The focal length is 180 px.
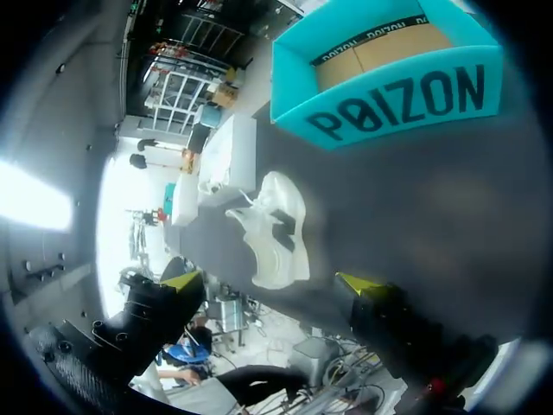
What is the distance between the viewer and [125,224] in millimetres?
1360

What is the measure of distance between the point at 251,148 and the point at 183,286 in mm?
594

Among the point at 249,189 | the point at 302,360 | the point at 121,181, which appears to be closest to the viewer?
the point at 249,189

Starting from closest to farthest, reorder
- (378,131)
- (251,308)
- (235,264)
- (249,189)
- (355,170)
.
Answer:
1. (378,131)
2. (355,170)
3. (249,189)
4. (235,264)
5. (251,308)

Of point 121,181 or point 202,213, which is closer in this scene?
point 202,213

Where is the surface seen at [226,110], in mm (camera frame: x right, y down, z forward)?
(-865, -1925, 3133)

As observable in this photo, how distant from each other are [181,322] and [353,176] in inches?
13.82

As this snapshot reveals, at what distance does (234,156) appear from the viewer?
572mm

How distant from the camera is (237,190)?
0.612m

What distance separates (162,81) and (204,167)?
13.041 ft

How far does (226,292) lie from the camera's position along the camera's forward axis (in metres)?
2.123

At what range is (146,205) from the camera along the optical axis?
361.0 cm

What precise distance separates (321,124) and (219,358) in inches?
164.51

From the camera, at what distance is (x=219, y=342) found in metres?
2.633

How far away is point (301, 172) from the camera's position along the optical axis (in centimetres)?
44.7

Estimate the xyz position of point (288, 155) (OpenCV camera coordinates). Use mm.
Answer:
(48, -148, 491)

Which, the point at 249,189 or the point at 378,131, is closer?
the point at 378,131

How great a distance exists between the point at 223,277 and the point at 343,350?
2.996 ft

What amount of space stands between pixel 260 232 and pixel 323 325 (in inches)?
10.24

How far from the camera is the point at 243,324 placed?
75.32 inches

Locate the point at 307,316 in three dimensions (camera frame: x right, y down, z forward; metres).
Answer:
(0.088, 0.262, 0.381)

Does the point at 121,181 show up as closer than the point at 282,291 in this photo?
No

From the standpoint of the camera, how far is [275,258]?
0.369 meters
